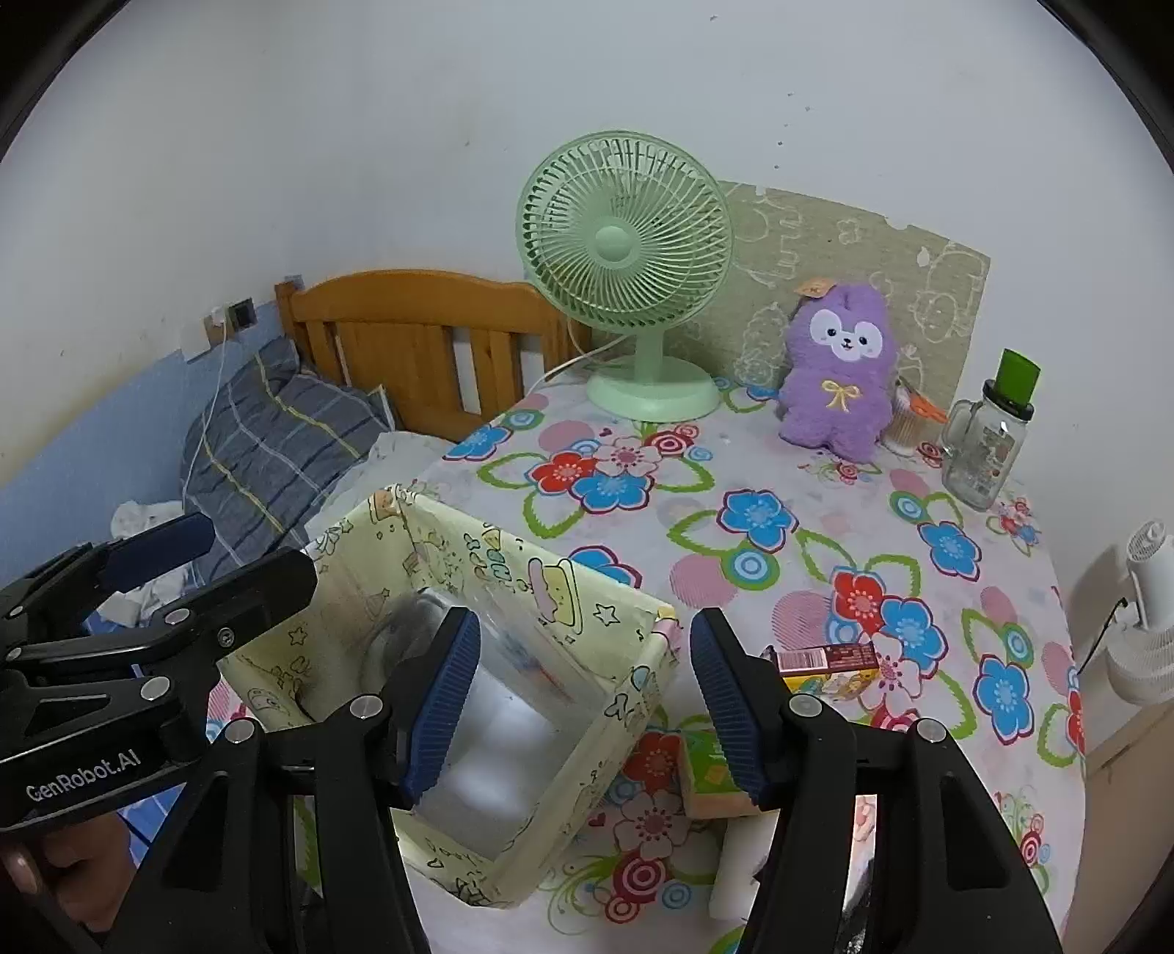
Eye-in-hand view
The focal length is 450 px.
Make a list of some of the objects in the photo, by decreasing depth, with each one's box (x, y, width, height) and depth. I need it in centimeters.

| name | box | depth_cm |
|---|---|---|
| wooden headboard | [276, 270, 299, 171] | 85.3 |
| purple plush toy | [779, 284, 118, 179] | 43.0 |
| green electric fan | [517, 131, 215, 291] | 35.6 |
| small snack box | [762, 643, 117, 58] | 21.2 |

